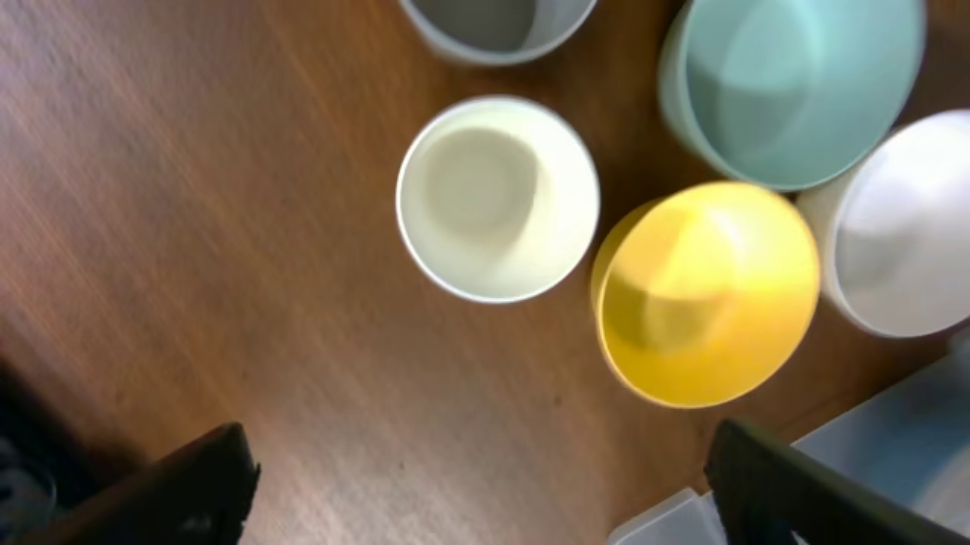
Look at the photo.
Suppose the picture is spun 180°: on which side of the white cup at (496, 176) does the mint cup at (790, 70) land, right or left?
left

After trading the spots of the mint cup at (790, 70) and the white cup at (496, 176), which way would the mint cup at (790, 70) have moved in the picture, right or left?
left

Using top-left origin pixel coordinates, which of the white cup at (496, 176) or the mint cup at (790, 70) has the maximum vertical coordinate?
the white cup

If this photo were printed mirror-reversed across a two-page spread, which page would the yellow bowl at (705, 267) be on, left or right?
left

